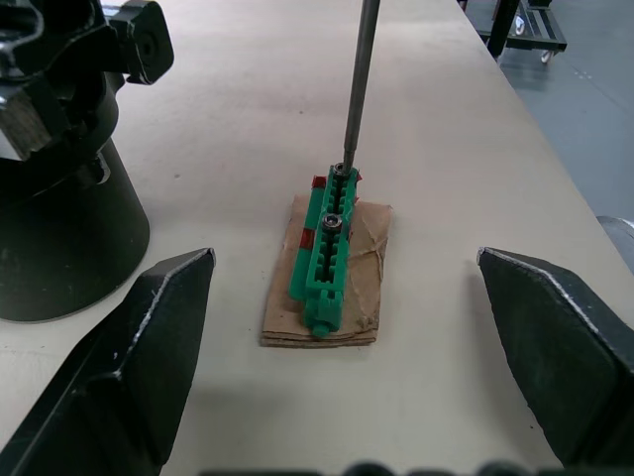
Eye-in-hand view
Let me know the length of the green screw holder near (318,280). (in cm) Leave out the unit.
4.3
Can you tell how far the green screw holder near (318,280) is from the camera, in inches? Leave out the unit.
3.5
